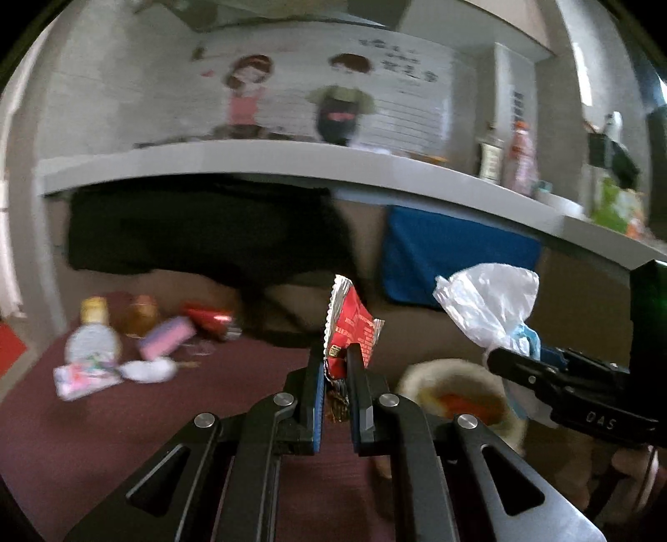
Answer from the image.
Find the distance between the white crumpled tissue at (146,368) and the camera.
28.4 centimetres
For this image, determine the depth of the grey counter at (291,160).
34.3 centimetres
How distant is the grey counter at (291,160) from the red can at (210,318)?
28.2 centimetres
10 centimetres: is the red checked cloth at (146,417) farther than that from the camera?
Yes
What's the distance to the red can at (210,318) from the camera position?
38.6 centimetres
